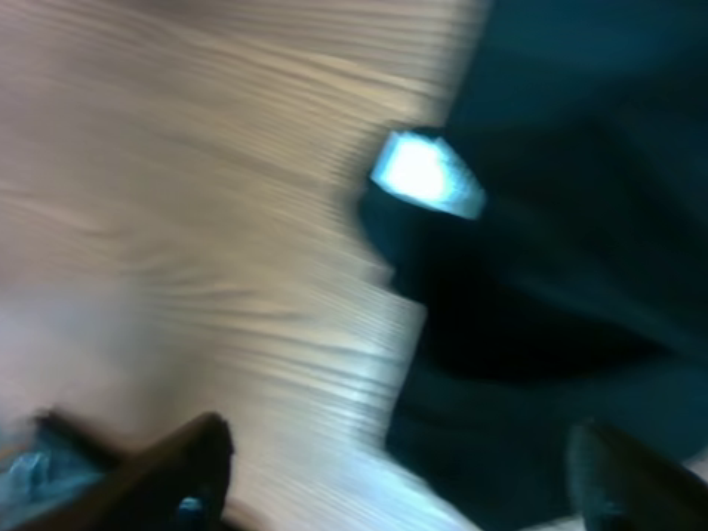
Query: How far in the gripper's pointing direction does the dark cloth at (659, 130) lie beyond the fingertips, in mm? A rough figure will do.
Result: Approximately 164 mm
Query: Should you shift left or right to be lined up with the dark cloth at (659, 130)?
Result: Right
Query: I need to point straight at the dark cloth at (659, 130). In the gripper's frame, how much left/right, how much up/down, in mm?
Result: 124 mm right, 34 mm up
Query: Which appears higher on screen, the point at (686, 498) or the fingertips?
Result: The fingertips
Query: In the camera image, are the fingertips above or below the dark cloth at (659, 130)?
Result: Below
